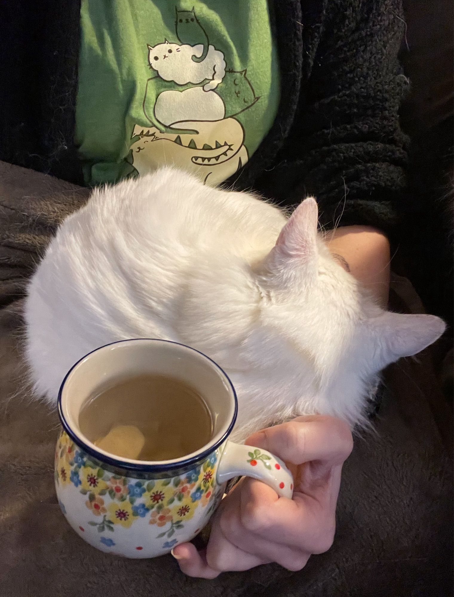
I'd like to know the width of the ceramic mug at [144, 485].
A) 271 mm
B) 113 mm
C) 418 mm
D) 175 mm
B
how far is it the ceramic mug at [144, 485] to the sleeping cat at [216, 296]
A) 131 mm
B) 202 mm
A
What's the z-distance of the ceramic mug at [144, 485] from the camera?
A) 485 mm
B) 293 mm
B
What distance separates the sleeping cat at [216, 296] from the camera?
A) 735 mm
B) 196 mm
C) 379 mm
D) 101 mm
C
